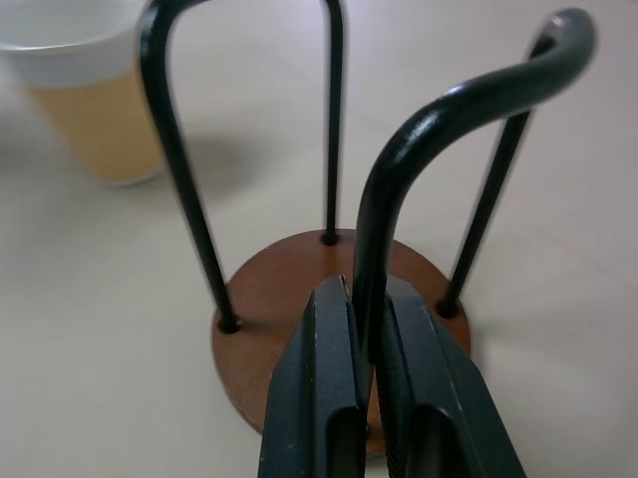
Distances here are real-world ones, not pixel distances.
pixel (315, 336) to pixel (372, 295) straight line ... 0.014 metres
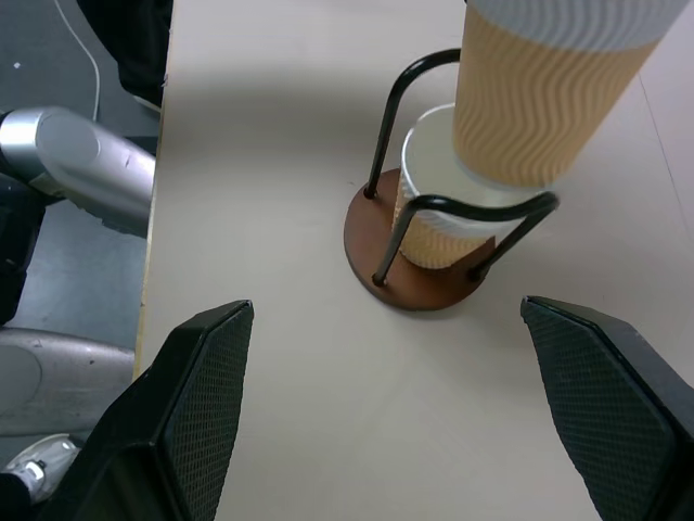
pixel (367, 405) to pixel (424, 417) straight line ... 0.038 metres
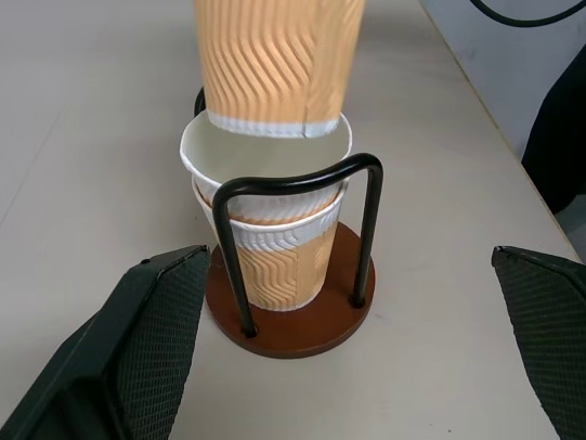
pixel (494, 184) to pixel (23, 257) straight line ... 0.353 metres
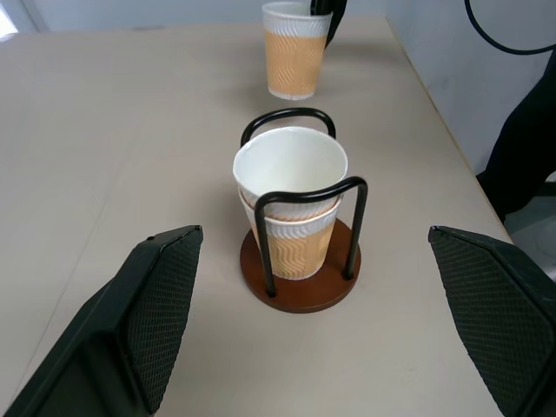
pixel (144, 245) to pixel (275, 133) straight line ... 0.186 metres
